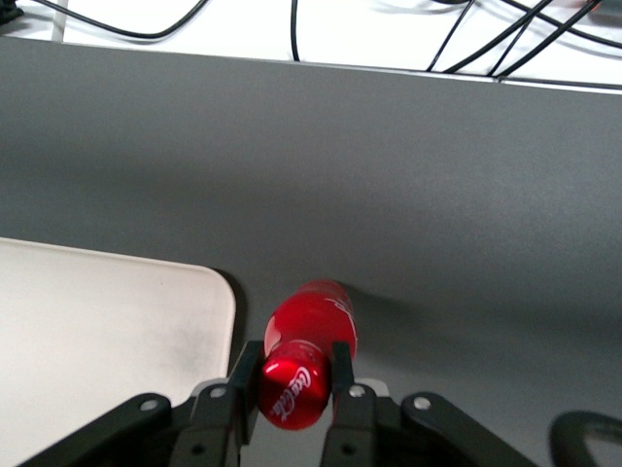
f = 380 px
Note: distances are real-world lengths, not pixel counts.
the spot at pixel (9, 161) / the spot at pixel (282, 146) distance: 25.4 centimetres
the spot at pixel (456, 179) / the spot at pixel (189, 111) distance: 23.7 centimetres
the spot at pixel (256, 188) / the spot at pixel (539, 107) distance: 24.4 centimetres
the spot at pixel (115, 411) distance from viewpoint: 10.2 centimetres
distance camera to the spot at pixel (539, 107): 30.5 centimetres
